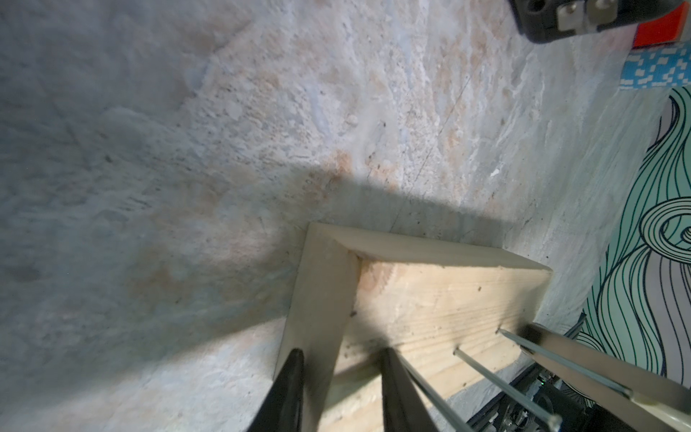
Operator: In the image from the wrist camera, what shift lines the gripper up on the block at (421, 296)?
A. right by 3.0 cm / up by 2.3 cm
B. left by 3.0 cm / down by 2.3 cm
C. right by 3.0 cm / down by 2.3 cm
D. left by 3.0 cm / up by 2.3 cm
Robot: A. right by 3.0 cm / up by 2.3 cm
